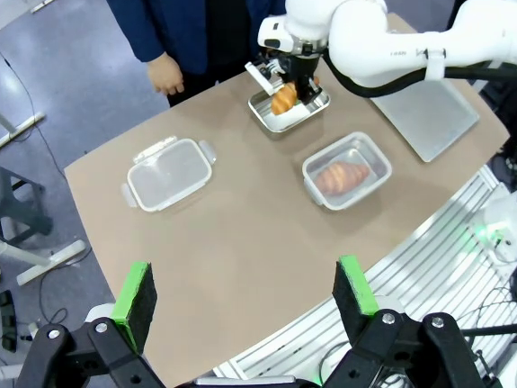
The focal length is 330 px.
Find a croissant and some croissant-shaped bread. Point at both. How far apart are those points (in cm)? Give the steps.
Croissant: pixel (284, 100), depth ≈ 68.1 cm
Croissant-shaped bread: pixel (340, 176), depth ≈ 73.7 cm
Gap in the image plane ≈ 21.3 cm
Depth gap = 73.7 - 68.1 = 5.6 cm
Distance = √(gap in the image plane² + depth gap²) = √(21.3² + 5.6²) = 22.0 cm
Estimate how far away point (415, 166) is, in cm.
75.7
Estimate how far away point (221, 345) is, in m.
0.607
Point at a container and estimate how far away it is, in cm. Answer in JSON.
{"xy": [356, 148], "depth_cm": 75.9}
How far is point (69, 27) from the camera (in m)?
2.278
